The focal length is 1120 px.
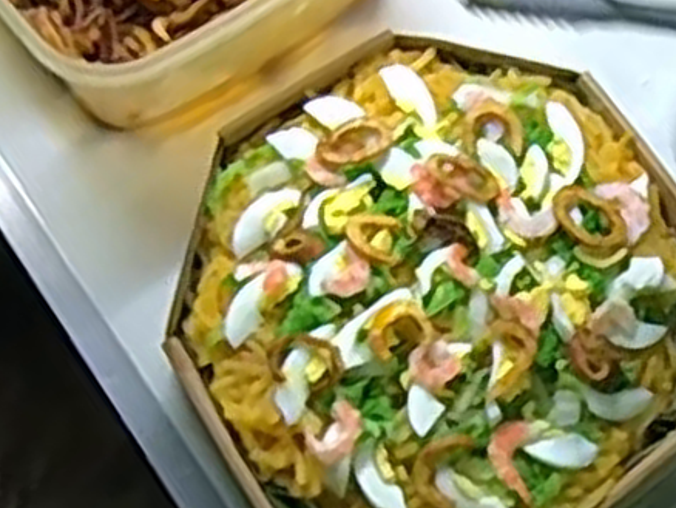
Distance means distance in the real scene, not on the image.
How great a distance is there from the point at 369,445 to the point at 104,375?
0.465 ft

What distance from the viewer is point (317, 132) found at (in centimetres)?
56.3

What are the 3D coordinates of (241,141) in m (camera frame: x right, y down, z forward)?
(-0.049, -0.058, 0.576)

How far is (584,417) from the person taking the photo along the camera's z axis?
53.4 centimetres

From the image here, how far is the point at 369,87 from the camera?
580mm

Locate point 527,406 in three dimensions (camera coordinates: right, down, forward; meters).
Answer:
(0.090, 0.072, 0.533)

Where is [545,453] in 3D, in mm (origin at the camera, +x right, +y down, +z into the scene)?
(97, 92, 529)

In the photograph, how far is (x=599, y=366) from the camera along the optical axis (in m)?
0.527

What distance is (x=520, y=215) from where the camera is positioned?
1.801ft

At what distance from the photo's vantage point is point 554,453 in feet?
1.735

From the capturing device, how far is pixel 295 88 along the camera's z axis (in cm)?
57.9

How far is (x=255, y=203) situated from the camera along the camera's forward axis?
1.828 feet

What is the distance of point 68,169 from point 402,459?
0.232 meters

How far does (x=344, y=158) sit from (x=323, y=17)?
11.6 centimetres

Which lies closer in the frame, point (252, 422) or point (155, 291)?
point (252, 422)

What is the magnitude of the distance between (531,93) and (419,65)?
62 millimetres

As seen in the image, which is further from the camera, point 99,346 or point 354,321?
point 99,346

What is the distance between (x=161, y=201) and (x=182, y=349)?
9.4cm

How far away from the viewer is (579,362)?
52.9 centimetres

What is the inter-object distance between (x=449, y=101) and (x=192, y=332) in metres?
0.174

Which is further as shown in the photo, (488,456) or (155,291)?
(155,291)
